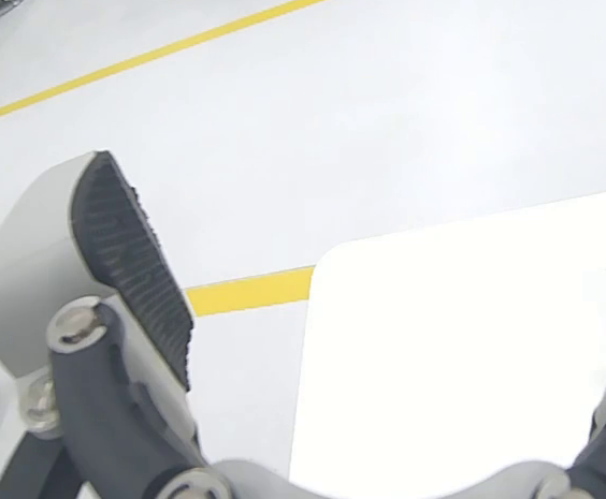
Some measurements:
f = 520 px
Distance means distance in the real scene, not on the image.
straight-line distance the point at 293,417 to the point at 33,122: 7.6 ft
depth at the white worktop at pixel 408,370: 1.9 ft
the point at 313,437 camera depth: 2.0 ft
the point at 409,153 depth from viewpoint: 5.0 ft
direct distance the point at 409,153–the white worktop at pixel 408,370: 3.5 ft
estimated depth of the point at 494,337: 1.8 ft
depth to the point at 33,122: 9.3 ft
